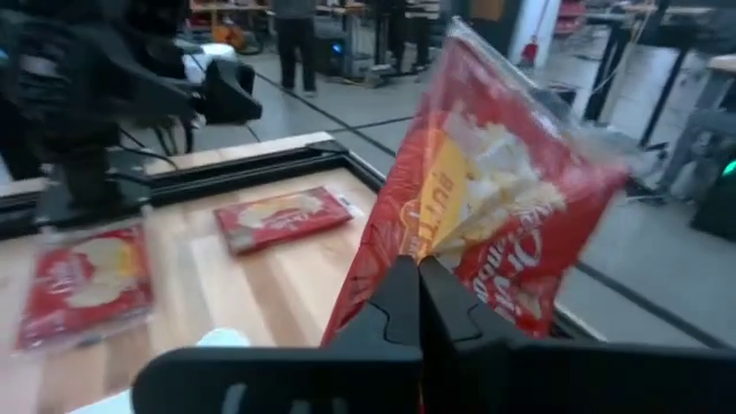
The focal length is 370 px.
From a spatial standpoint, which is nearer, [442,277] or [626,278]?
[442,277]

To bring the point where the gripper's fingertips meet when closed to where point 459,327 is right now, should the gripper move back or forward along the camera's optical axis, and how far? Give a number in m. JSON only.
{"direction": "back", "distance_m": 0.044}

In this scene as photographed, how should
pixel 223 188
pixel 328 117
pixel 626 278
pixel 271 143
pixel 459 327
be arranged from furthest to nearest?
pixel 328 117 → pixel 626 278 → pixel 271 143 → pixel 223 188 → pixel 459 327

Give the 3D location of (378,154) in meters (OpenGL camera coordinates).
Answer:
(0.046, 0.451, -2.983)

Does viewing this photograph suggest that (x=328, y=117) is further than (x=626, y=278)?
Yes

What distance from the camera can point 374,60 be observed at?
5100 mm

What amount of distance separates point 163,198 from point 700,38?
3230mm

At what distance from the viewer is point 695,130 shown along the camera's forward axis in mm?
2374

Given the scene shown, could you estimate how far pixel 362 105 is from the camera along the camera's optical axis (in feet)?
13.354

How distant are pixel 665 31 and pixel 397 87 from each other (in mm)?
2860

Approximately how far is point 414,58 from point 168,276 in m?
5.574

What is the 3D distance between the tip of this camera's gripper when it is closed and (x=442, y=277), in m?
0.022

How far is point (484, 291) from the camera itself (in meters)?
0.117

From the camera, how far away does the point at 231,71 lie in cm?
30.8

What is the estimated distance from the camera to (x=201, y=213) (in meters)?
0.512

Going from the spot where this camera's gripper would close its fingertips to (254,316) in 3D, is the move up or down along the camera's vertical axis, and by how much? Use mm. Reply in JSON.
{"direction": "down", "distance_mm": 83}

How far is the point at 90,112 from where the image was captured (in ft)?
0.862

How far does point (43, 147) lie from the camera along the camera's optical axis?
1.432 feet

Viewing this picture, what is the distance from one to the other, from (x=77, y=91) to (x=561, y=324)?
43.6 cm

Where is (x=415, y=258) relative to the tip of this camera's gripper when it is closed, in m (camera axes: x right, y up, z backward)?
(0.002, 0.005, -0.001)

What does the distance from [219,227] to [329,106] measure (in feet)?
12.049

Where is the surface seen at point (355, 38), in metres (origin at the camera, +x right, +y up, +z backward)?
(-0.230, 2.303, -4.957)

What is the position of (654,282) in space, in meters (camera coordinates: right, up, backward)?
(1.404, -0.354, -1.840)

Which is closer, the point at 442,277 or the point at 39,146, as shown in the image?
the point at 442,277

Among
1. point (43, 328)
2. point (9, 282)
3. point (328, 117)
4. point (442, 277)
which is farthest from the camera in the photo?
point (328, 117)

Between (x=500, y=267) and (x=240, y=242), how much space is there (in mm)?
383

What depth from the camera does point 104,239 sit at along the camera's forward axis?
438 mm
